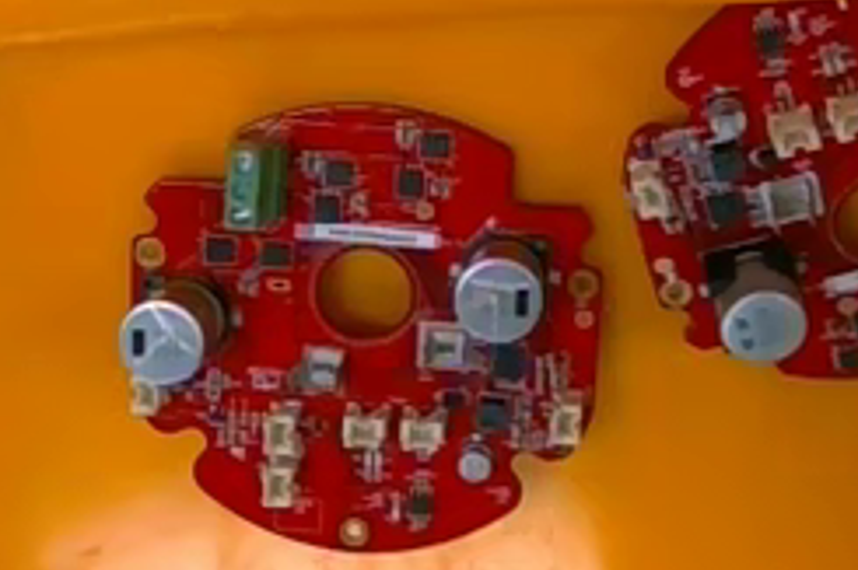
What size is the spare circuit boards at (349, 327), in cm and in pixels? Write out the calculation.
Physical size ≈ 8.7 cm
Edge pixels: (132, 312), (597, 345)
Apparent size = √((597 − 132)² + (345 − 312)²) = 466 px
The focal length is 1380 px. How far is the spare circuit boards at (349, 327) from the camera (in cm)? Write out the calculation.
Distance from the camera = focal length × physical size ÷ apparent size = 1380 × 8.7 ÷ 466 = 25.8 cm
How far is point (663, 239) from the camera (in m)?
0.26
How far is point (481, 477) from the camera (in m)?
0.27
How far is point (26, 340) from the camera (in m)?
0.28
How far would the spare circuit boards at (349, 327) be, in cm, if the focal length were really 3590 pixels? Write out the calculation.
Distance from the camera = focal length × physical size ÷ apparent size = 3590 × 8.7 ÷ 466 = 67.0 cm
